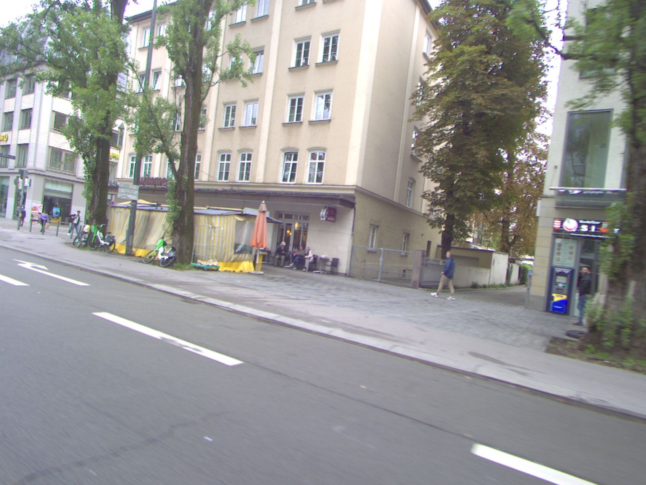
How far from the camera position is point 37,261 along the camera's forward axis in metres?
12.8

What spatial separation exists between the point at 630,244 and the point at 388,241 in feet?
50.8

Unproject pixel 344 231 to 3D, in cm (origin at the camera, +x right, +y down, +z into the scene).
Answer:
(107, -50, 1940)

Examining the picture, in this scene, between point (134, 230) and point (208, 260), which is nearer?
point (208, 260)

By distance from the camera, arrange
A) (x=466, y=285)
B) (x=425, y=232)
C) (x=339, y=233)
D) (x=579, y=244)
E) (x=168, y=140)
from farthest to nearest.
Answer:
(x=425, y=232)
(x=466, y=285)
(x=339, y=233)
(x=168, y=140)
(x=579, y=244)

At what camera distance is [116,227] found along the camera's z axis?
19.3 m

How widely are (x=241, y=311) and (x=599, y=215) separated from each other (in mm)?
12825

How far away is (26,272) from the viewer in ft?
32.8

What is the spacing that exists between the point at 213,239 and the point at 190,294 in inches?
233

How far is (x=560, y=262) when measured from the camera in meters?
14.4

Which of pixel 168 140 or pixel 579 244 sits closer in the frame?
pixel 579 244

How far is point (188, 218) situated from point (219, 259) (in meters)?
1.88

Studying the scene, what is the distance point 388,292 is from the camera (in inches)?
587

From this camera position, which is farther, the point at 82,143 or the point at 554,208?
the point at 82,143

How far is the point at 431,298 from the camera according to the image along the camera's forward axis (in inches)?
574

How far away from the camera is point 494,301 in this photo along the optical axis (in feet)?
54.3

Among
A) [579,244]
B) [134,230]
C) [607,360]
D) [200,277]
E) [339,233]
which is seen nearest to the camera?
[607,360]

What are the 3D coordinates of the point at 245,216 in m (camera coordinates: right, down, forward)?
(-3.18, -1.01, 16.61)

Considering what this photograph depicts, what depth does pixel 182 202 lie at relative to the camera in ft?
50.5

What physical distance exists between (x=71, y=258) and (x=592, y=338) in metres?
15.8

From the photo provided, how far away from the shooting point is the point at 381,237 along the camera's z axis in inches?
874

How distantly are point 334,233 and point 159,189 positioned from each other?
12.6 meters

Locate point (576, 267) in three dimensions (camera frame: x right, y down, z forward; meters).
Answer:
(9.16, 0.88, 14.09)
